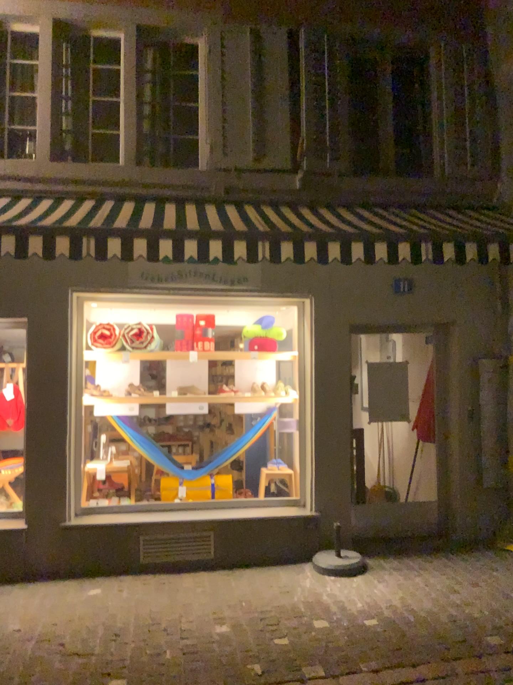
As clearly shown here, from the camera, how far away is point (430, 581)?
4559mm

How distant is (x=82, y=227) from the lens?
3.97m

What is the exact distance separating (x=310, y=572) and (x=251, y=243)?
9.11 ft

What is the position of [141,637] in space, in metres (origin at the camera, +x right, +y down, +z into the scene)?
(-0.74, 1.97, 3.75)

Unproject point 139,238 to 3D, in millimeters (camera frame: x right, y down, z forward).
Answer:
(-787, -654, 3871)

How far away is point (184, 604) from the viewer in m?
4.23

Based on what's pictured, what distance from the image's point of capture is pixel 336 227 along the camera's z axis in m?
4.38

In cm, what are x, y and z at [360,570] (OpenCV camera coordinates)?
(87, 194, 473)

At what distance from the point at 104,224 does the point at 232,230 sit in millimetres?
918

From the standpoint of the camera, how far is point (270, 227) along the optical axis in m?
4.33

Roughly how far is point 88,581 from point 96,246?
113 inches

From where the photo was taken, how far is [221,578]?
4781mm

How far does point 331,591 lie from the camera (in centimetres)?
438

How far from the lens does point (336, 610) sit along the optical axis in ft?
13.3

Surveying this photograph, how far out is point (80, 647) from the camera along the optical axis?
3621mm

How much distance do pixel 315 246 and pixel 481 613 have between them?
280cm
